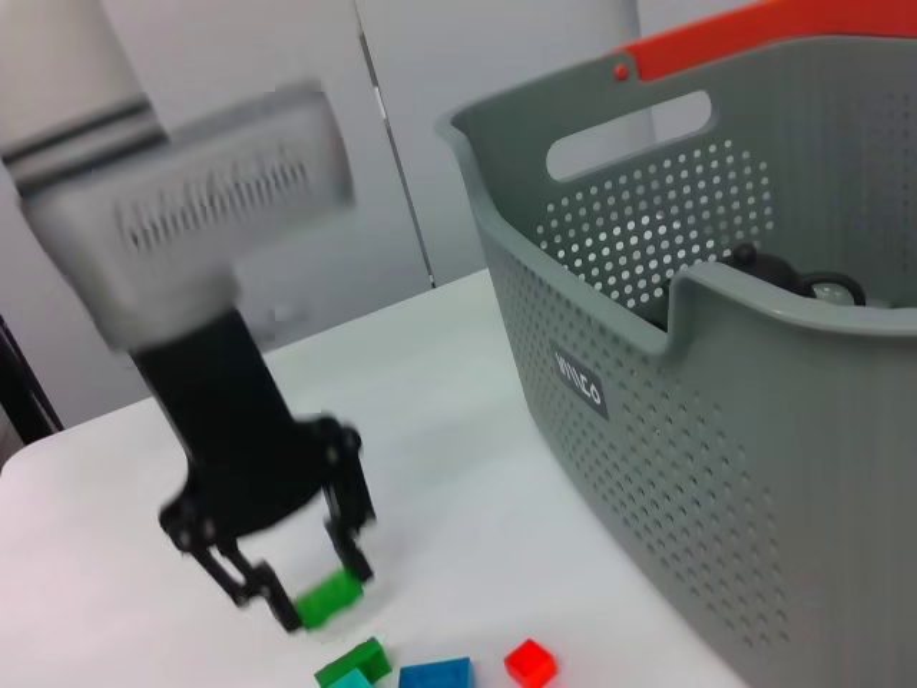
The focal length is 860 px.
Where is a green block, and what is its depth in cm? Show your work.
Location: (338, 591)
Opposite edges: (299, 618), (355, 580)
Size in the image = sqrt((355 - 299)**2 + (618 - 580)**2) = 68 px
True size ~ 3.1 cm
Distance = focal length * true size / size in the image = 860 * 3.1 / 68 = 39.2 cm
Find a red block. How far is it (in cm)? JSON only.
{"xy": [530, 662], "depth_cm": 37.3}
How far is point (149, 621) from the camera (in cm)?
47.6
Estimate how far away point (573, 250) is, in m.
0.55
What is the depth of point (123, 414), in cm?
70.0
